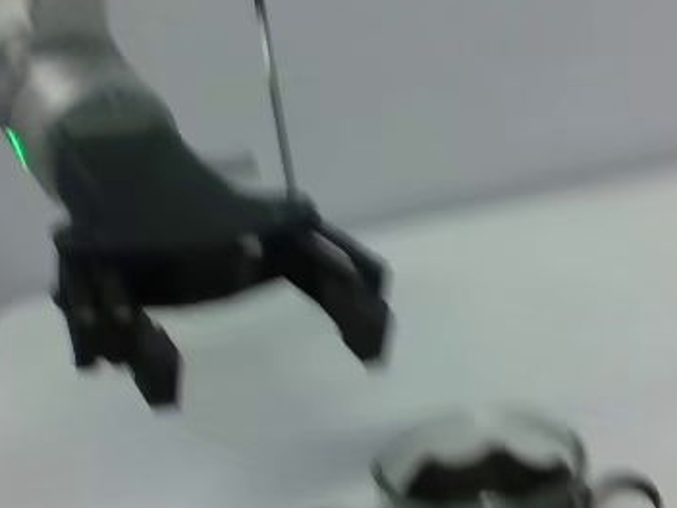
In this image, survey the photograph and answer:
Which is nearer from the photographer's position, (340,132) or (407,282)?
(407,282)

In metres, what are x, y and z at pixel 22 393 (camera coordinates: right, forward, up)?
(-0.178, 0.646, -0.078)

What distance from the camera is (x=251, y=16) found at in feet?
2.73

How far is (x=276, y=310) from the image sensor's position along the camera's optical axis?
0.69 meters

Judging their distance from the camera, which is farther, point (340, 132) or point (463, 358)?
point (340, 132)

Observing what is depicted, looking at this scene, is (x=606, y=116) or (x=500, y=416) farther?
(x=606, y=116)

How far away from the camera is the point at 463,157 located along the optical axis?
0.88 metres

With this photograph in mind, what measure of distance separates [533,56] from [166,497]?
0.48 m

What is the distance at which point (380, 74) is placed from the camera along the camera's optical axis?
33.60 inches

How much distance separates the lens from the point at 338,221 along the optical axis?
867mm

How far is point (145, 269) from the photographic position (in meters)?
0.43

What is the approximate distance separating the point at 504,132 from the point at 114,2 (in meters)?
0.30

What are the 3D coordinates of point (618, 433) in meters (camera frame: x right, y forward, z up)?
(0.118, 0.502, -0.076)

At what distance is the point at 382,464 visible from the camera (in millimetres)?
506

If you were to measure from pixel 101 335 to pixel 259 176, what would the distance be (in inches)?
17.57

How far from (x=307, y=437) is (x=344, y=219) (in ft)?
1.13

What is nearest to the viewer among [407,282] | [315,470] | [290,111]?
[315,470]

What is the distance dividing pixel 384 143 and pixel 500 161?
3.45 inches

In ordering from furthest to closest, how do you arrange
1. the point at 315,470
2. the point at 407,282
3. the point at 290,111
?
the point at 290,111, the point at 407,282, the point at 315,470

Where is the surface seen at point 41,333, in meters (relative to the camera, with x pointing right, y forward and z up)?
(-0.186, 0.724, -0.050)

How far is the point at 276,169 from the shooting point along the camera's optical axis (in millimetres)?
868

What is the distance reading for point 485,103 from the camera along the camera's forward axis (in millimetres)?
867

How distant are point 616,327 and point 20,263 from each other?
463 mm
